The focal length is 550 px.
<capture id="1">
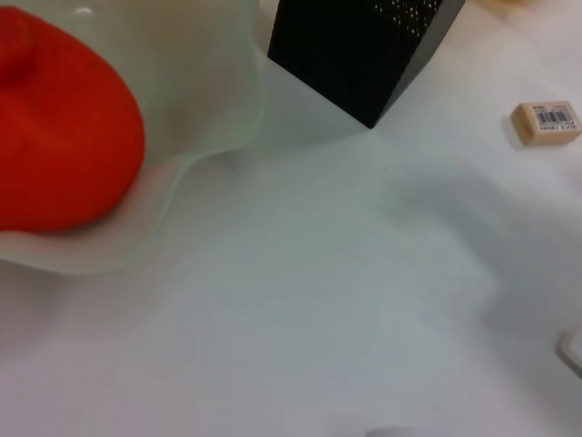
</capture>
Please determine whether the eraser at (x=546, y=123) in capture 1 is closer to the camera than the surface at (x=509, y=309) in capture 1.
No.

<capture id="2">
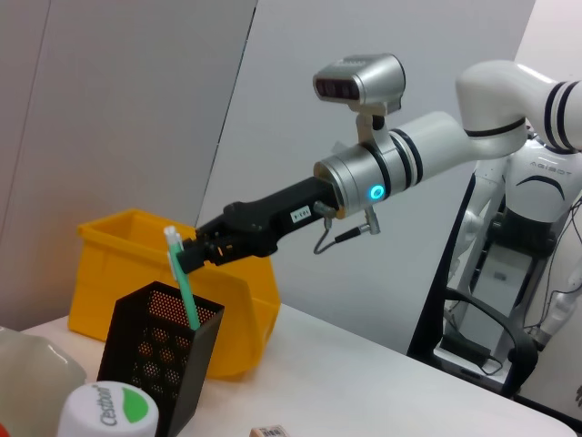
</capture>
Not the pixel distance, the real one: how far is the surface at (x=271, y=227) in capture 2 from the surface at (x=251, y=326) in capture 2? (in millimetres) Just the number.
122

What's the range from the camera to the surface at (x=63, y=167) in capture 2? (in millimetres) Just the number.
600

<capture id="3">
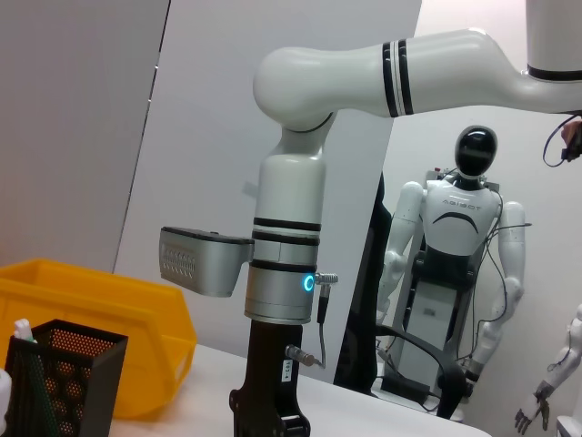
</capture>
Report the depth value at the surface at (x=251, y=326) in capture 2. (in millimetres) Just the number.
560

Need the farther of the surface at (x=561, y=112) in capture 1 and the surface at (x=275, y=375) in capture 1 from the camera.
surface at (x=561, y=112) in capture 1

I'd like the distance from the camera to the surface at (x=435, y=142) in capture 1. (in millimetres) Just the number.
297

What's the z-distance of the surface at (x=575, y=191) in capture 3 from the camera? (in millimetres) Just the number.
2563

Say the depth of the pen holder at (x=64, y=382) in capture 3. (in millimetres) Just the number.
433

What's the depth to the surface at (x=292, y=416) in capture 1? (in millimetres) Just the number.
220

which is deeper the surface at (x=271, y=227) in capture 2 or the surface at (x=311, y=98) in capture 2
surface at (x=311, y=98) in capture 2

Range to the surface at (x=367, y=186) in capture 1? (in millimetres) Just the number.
276

